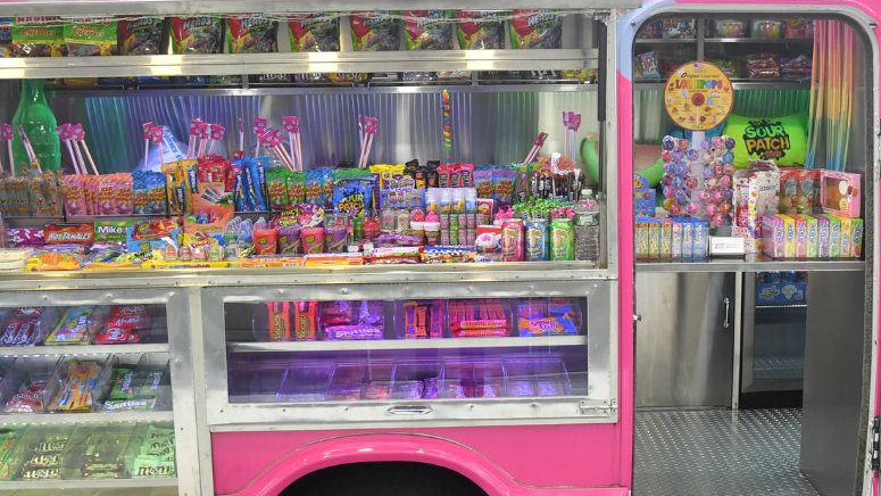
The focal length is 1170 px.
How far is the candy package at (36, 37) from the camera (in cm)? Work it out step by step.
Edges: (11, 37), (63, 37)
Actual span ≈ 18.0 cm
Apparent span = 63 - 11 = 52 px
Depth = focal length * actual span / apparent span = 1170 * 18.0 / 52 = 405.0 cm
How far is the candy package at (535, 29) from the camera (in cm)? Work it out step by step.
Edges: (508, 29), (562, 29)
Actual span ≈ 18.8 cm
Apparent span = 562 - 508 = 54 px
Depth = focal length * actual span / apparent span = 1170 * 18.8 / 54 = 407.3 cm
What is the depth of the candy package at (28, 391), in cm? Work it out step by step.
Edges: (6, 401), (49, 401)
Actual span ≈ 15.1 cm
Apparent span = 49 - 6 = 43 px
Depth = focal length * actual span / apparent span = 1170 * 15.1 / 43 = 410.9 cm
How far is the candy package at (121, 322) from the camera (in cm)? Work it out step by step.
Edges: (97, 330), (146, 329)
Actual span ≈ 17.1 cm
Apparent span = sqrt((146 - 97)^2 + (330 - 329)^2) = 49 px
Depth = focal length * actual span / apparent span = 1170 * 17.1 / 49 = 408.3 cm
